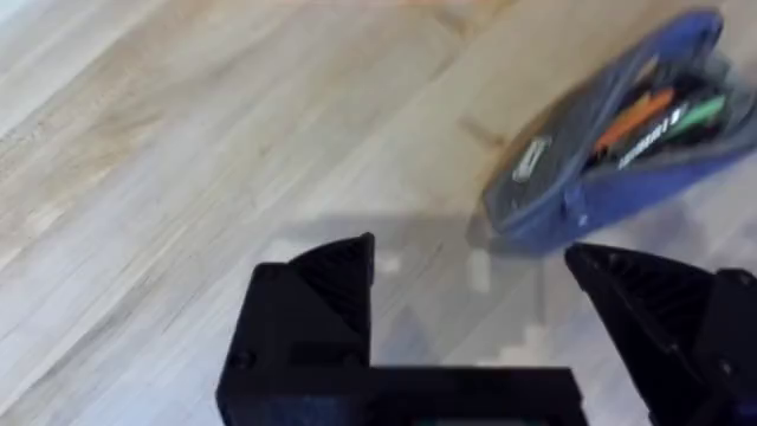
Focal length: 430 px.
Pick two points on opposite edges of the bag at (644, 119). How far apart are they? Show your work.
True size: about 26.7 cm
Edges: (476, 207), (737, 72)
Size in the image = sqrt((737 - 476)^2 + (207 - 72)^2) = 294 px
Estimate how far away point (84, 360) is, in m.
0.359
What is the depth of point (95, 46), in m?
0.395
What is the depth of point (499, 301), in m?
0.362
